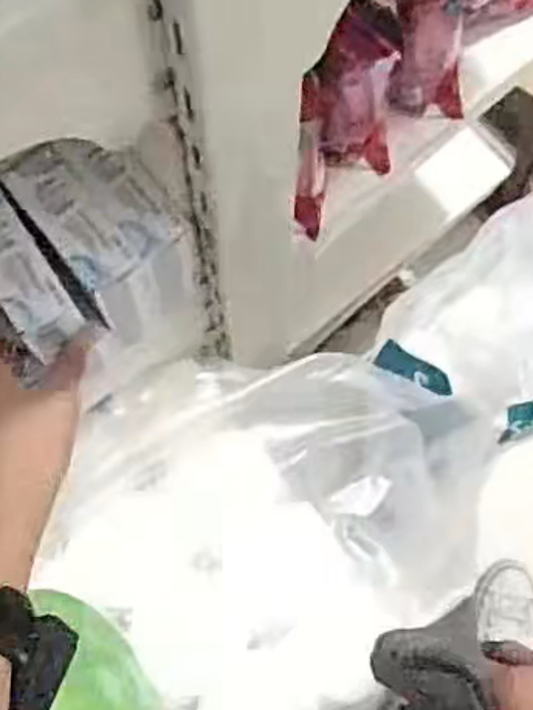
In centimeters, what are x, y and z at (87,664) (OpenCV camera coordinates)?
(-12.3, 21.4, 64.3)

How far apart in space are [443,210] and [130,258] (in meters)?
0.560

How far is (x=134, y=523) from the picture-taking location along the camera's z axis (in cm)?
71.1

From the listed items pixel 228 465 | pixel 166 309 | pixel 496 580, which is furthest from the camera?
pixel 496 580

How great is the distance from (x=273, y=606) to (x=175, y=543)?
8.8 centimetres

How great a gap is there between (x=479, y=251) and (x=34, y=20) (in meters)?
0.554

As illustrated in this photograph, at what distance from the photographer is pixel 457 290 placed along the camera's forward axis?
2.808ft

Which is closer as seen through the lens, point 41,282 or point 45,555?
point 41,282

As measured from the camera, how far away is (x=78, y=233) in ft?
1.825

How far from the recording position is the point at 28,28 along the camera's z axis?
14.69 inches

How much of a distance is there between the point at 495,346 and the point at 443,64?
0.859 feet

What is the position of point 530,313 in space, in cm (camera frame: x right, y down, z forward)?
(23.7, -3.6, 84.1)

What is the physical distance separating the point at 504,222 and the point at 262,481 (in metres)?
0.327

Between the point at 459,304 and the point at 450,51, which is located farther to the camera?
the point at 459,304

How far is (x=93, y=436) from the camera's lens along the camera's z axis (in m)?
0.715

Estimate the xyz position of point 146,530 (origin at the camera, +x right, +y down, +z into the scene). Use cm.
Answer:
(-9.1, 13.4, 71.2)

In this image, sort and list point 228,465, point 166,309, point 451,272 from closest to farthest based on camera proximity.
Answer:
point 166,309, point 228,465, point 451,272

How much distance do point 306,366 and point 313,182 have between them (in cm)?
13.8

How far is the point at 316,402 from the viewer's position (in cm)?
72.3

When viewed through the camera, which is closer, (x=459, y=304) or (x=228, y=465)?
(x=228, y=465)

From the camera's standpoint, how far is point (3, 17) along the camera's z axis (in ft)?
1.198

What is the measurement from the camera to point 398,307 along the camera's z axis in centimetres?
87.1

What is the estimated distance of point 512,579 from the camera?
1318 mm
